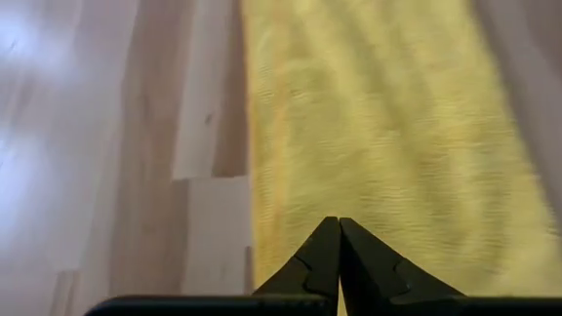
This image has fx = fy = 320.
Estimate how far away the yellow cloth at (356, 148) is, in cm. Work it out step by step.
Real size ≈ 16.2 cm
Endpoints: (250, 148), (525, 148)
Size in the image = 525 − 250 = 275 px
Distance from the camera = focal length × real size / size in the image = 320 × 16.2 / 275 = 18.9 cm
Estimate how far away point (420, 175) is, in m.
0.179
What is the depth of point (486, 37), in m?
0.210
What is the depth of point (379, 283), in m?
0.063
